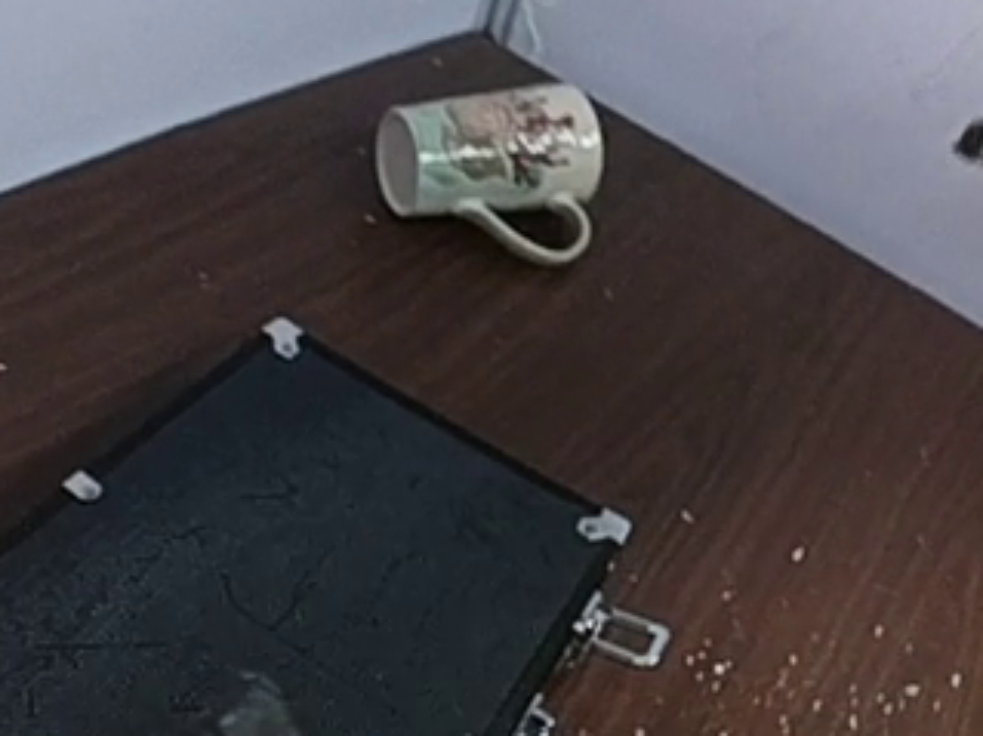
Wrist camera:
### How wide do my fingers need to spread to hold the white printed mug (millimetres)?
97

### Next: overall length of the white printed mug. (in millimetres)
154

